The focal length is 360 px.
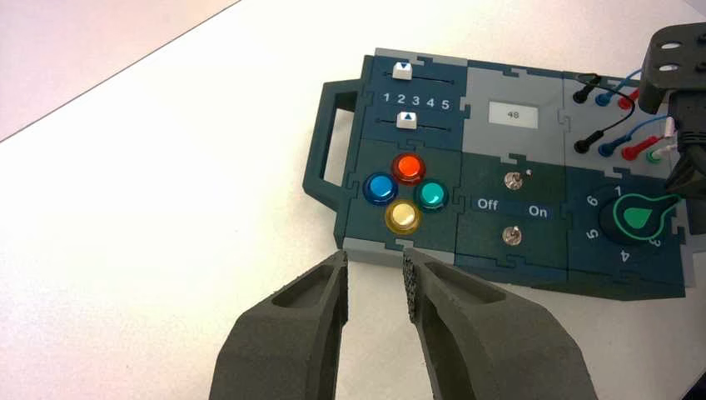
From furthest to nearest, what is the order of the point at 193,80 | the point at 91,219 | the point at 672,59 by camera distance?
the point at 193,80
the point at 91,219
the point at 672,59

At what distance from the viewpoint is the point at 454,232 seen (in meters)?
0.325

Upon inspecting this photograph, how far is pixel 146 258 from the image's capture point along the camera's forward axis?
1.332ft

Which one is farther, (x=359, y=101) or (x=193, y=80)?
(x=193, y=80)

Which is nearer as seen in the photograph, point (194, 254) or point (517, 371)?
point (517, 371)

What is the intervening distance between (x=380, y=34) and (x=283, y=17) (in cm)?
13.9

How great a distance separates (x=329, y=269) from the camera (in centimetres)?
11.5

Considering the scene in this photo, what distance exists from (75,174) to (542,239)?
52.6 cm

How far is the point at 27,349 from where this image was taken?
1.243ft

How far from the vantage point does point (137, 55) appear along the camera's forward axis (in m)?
0.488

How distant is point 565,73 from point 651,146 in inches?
4.28

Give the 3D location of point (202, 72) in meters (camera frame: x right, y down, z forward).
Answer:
(-0.199, -0.173, 0.480)

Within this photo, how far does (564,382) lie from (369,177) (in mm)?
274

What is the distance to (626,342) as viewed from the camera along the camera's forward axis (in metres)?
0.375

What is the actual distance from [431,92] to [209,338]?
13.67 inches

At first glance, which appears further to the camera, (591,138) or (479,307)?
(591,138)

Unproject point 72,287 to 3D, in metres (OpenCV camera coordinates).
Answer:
(-0.311, 0.096, 0.397)

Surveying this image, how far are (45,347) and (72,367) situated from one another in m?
0.040

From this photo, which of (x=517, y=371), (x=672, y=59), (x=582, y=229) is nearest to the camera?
(x=517, y=371)

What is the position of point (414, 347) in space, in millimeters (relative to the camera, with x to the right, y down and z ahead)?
(65, 153, 377)

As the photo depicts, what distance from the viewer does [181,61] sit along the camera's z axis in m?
0.485

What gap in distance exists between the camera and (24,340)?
382 mm

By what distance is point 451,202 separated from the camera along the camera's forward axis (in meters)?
0.333
